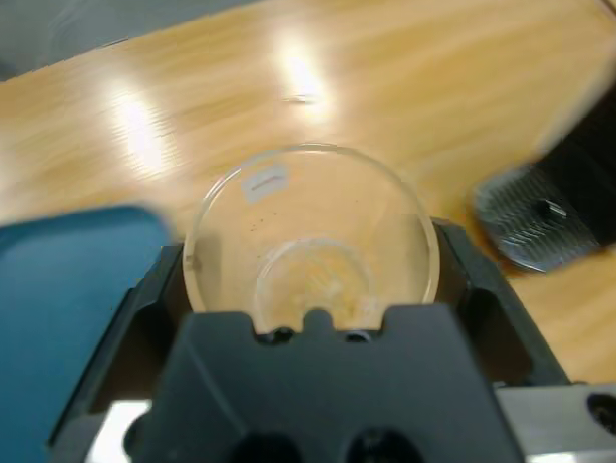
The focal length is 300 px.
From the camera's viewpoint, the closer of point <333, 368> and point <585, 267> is point <333, 368>.
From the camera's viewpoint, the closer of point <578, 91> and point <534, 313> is point <534, 313>.
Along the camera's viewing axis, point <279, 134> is 29 cm out.
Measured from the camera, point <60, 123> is 30 cm away.
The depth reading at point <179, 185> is 27 cm.
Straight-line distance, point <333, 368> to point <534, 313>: 24 cm.
